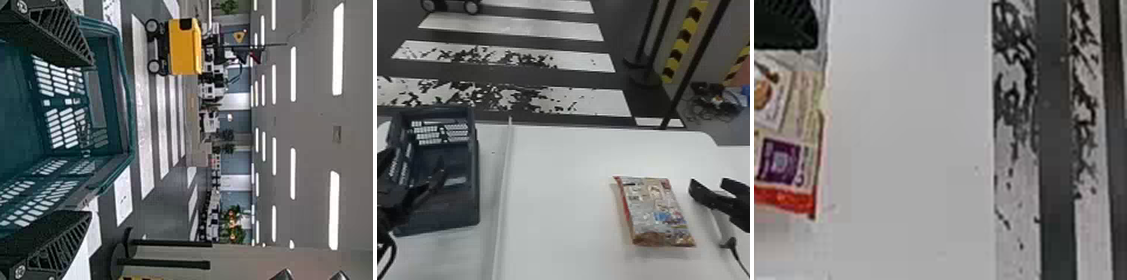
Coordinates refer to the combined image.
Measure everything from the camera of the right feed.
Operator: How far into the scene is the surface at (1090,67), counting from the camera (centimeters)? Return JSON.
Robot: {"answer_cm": 265.1}
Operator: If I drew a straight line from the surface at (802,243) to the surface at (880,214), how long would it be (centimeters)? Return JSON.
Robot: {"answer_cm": 7.8}
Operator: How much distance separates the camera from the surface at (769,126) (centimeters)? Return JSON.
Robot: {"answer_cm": 31.2}
